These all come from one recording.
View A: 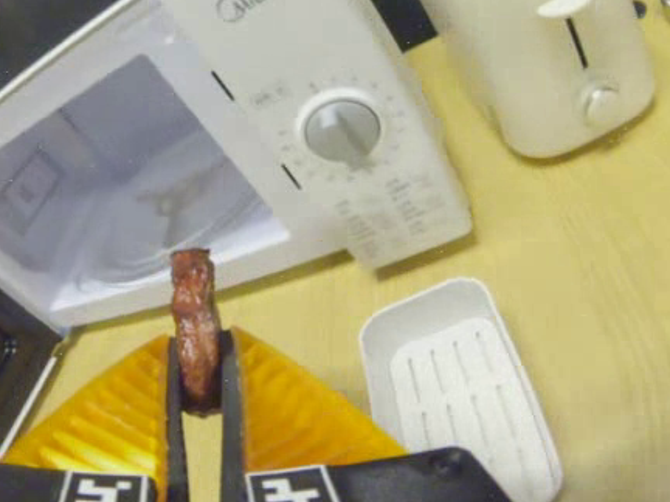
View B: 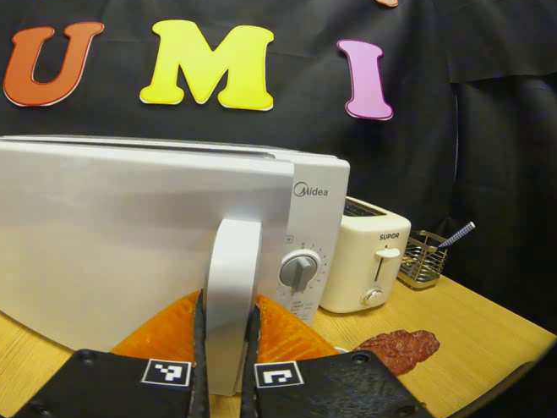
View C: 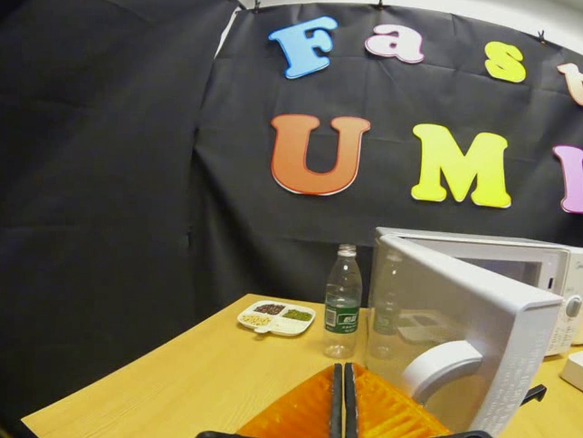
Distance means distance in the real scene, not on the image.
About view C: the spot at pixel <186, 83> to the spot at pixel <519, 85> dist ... 1.19 meters
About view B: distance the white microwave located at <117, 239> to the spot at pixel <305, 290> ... 0.20 meters
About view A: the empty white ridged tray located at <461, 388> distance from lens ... 0.25 meters
